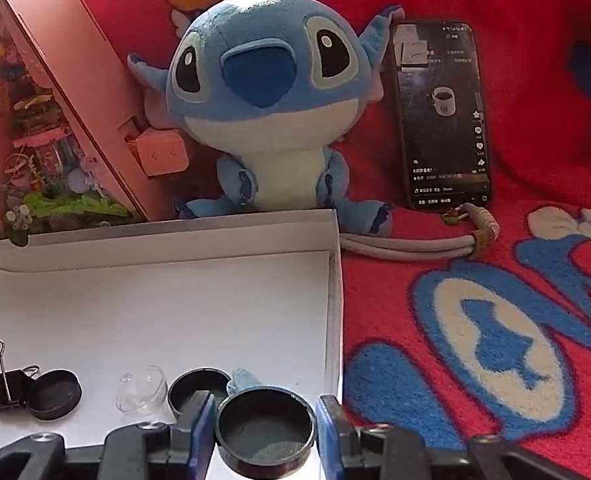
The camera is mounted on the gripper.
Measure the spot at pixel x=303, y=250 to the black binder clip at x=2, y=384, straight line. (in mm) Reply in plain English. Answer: That's roughly 220mm.
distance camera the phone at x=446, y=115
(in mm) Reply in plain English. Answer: Depth: 397mm.
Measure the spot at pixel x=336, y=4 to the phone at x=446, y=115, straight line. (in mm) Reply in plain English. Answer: That's roughly 134mm.
